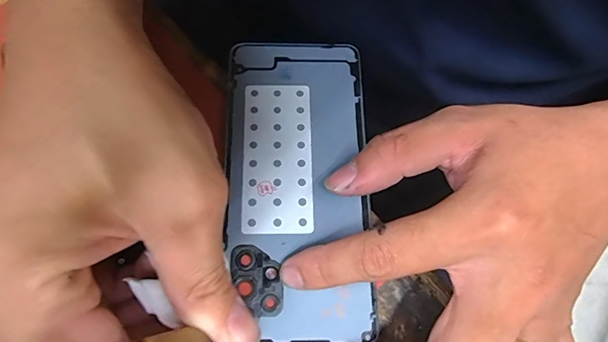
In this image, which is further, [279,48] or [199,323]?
[279,48]

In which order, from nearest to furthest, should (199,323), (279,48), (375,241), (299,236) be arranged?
(199,323) → (375,241) → (299,236) → (279,48)

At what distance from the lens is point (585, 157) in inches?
6.91

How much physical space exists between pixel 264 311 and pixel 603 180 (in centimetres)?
15.3

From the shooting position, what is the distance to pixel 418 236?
0.16 meters

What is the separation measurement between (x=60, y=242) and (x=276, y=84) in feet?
0.48

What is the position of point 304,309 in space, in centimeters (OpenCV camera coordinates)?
(0.0, 6.2, 19.1)

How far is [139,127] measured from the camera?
121 millimetres

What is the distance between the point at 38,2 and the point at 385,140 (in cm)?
13.7

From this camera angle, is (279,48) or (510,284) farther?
(279,48)

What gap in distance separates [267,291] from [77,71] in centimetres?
11.9

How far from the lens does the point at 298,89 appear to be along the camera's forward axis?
22.9 cm

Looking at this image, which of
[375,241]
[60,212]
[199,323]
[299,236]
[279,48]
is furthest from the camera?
[279,48]

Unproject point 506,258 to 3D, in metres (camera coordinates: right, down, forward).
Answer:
(0.074, 0.032, 0.156)

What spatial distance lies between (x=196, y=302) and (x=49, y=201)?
59 millimetres

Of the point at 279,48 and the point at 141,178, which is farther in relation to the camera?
the point at 279,48

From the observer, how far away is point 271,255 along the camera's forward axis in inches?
7.77

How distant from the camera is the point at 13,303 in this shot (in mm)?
100

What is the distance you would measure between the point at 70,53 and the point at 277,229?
0.12 meters

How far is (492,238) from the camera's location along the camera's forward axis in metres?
0.15

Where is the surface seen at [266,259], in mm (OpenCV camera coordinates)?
(-18, 41, 196)

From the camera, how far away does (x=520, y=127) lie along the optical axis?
180 millimetres

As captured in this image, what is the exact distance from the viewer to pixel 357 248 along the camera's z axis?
6.65 inches
